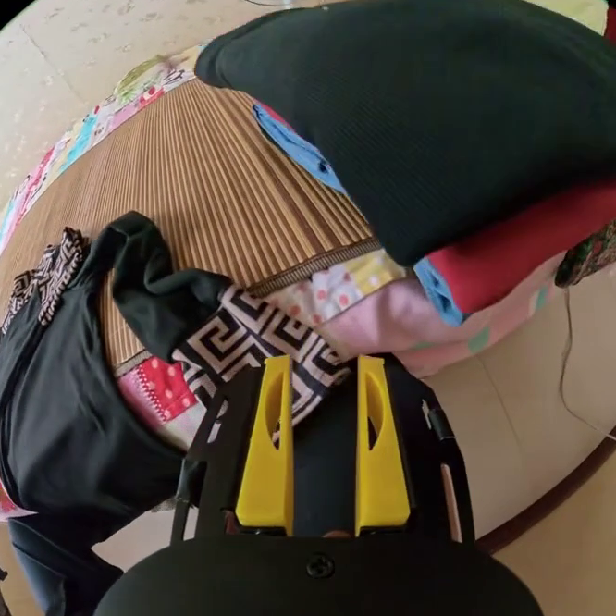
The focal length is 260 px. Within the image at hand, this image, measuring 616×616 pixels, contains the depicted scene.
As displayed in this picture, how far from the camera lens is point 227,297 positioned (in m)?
0.245

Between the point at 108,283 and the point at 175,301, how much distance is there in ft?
0.450

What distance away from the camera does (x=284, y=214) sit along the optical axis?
11.23 inches

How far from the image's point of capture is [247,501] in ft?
0.176

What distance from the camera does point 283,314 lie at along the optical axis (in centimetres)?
24.4

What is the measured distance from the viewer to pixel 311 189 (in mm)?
296

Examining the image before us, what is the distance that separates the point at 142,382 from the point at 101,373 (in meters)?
0.062

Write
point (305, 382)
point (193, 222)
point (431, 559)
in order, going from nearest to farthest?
point (431, 559) < point (305, 382) < point (193, 222)

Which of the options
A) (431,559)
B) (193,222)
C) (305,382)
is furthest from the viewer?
(193,222)

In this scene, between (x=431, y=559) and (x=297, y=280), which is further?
(x=297, y=280)

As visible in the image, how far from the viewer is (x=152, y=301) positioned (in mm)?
253

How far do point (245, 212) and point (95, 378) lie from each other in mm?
263

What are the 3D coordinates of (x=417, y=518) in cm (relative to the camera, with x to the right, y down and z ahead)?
(2.8, 5.1, 4.7)

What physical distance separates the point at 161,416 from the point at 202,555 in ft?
0.820

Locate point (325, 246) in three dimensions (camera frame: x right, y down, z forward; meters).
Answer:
(0.016, -0.062, 0.259)

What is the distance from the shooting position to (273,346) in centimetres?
22.9

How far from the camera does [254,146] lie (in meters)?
0.354

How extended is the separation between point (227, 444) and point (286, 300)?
188mm

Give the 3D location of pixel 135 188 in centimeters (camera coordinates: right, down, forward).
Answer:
(-30.1, -22.6, 38.9)

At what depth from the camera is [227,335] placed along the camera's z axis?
23.9 centimetres

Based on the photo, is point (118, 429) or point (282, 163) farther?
point (282, 163)

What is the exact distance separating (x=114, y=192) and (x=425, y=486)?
61.5 centimetres
